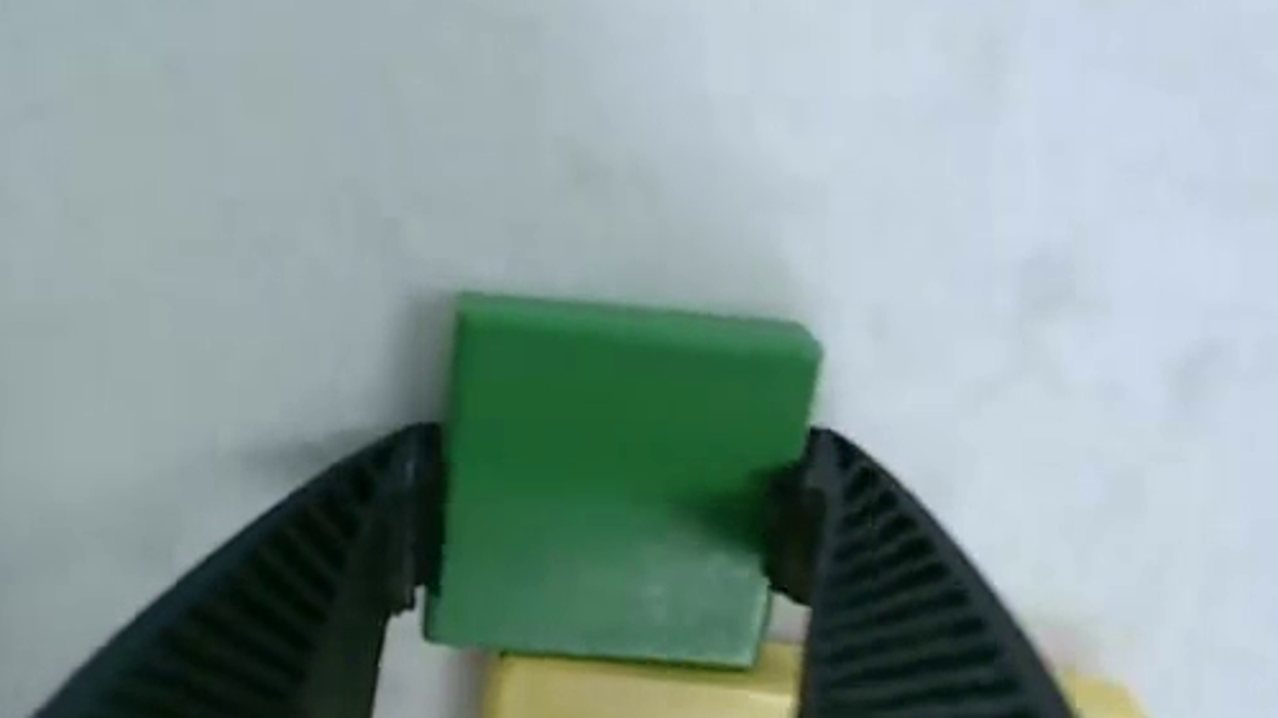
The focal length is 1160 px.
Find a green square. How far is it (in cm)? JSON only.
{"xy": [627, 476], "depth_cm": 12.6}
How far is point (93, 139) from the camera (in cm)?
12.7
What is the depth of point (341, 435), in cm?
13.5
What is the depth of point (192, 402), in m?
0.13
